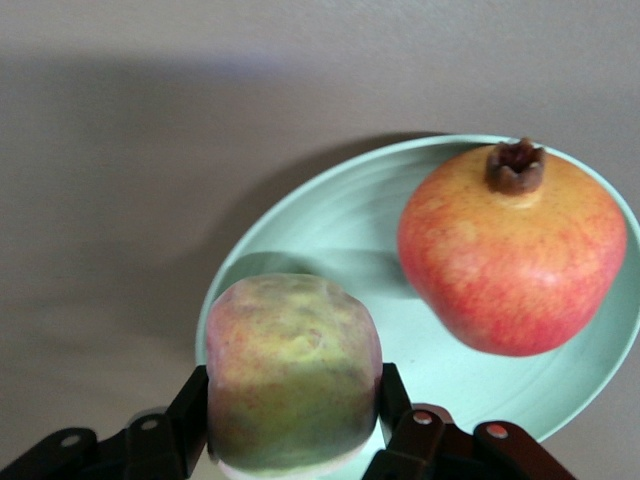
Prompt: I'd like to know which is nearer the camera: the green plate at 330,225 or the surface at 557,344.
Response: The nearer one is the surface at 557,344.

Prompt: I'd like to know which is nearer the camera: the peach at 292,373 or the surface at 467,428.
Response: The nearer one is the peach at 292,373.

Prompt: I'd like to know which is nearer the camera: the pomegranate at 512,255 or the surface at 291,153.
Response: The nearer one is the pomegranate at 512,255.

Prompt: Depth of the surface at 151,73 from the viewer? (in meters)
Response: About 0.144 m.

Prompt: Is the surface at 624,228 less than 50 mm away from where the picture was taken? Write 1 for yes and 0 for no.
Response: 0

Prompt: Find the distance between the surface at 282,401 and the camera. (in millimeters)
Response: Looks like 116 mm.

